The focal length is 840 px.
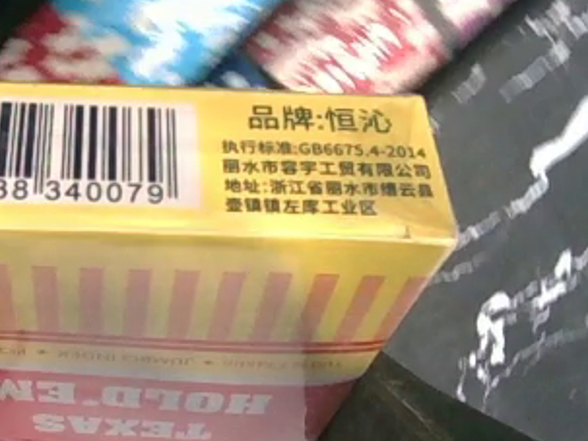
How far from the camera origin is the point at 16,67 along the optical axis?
0.195m

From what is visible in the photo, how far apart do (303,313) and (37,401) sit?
0.042 metres

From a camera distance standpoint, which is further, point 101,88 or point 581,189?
point 581,189

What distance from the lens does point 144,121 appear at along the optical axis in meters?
0.089

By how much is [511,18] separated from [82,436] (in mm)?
172

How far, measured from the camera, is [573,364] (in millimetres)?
363

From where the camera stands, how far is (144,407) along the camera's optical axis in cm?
11.8

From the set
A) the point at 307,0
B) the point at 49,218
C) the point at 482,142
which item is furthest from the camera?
the point at 482,142

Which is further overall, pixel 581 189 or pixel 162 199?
pixel 581 189

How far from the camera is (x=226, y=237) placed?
0.085 m

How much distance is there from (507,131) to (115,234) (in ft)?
0.782

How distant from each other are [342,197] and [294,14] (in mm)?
138

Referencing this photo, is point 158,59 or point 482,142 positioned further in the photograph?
point 482,142

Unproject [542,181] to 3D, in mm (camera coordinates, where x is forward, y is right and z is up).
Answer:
(316, 85, 14)

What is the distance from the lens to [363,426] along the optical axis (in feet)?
0.370

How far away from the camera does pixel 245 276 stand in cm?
9.1

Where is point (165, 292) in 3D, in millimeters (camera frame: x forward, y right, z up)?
(92, -14, -8)

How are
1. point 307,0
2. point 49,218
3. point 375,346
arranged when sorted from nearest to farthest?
point 49,218 → point 375,346 → point 307,0

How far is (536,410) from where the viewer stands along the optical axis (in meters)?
0.368

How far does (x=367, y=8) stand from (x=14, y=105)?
0.466ft

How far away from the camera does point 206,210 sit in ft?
0.279

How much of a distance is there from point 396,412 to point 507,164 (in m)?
0.218

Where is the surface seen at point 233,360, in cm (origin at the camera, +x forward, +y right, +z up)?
(10.7, -0.8, -1.8)
